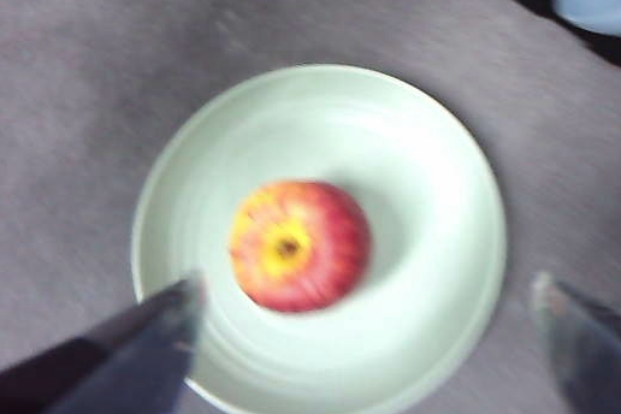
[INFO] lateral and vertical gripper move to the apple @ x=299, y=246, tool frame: 33 mm to the left and 44 mm down
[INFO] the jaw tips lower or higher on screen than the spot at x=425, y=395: higher
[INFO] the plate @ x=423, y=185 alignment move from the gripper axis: 29 mm to the right and 42 mm down
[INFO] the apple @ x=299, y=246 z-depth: 247 mm
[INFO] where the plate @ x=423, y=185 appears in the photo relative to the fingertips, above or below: above
